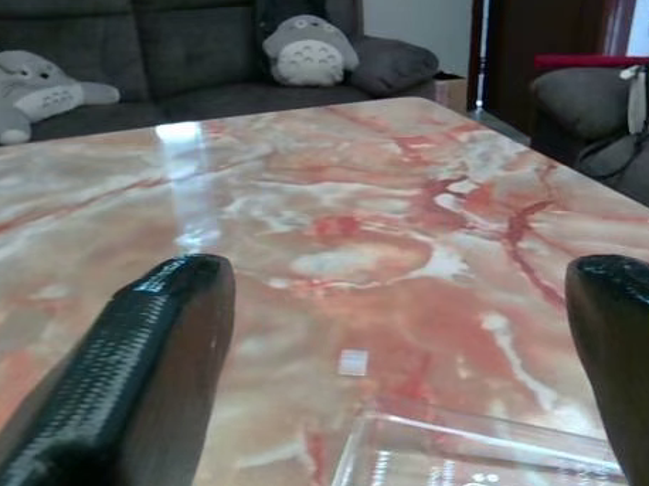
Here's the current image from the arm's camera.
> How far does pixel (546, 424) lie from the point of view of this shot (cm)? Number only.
25
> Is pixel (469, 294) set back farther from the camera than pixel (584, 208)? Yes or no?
No.
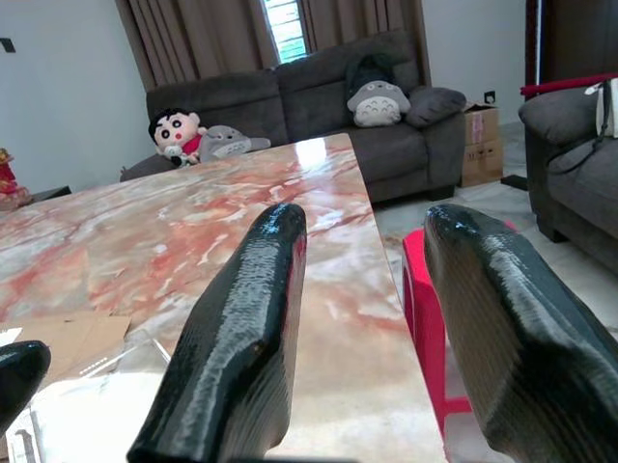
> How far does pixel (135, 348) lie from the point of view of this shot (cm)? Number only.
33
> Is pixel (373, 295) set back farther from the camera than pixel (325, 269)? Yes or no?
No.
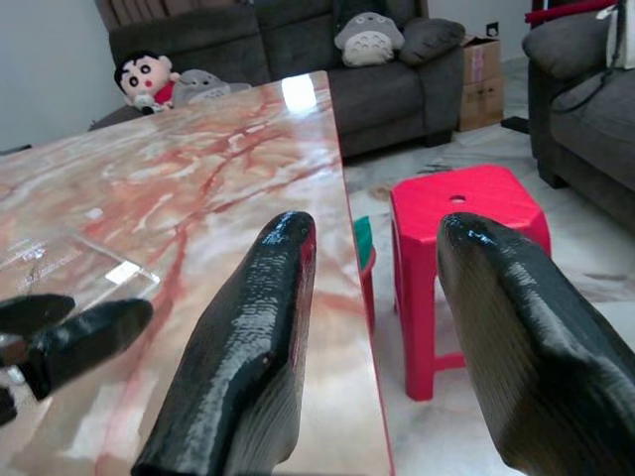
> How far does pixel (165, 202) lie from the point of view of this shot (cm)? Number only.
43
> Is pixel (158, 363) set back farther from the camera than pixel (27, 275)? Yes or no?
No.
